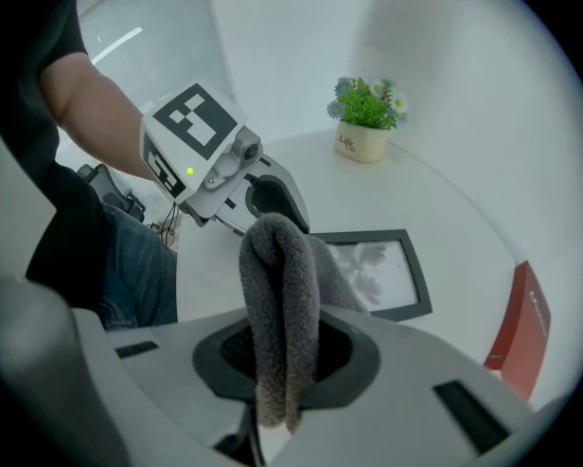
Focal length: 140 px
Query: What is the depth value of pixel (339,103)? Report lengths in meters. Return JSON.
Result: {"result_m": 0.209}
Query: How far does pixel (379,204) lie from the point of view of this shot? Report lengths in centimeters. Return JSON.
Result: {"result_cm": 21.6}
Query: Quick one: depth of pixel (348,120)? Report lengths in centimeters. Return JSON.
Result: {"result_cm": 24.4}
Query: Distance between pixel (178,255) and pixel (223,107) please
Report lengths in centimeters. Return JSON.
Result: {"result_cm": 22.6}
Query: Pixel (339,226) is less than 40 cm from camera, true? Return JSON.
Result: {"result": true}
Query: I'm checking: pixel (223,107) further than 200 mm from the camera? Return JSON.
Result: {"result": false}
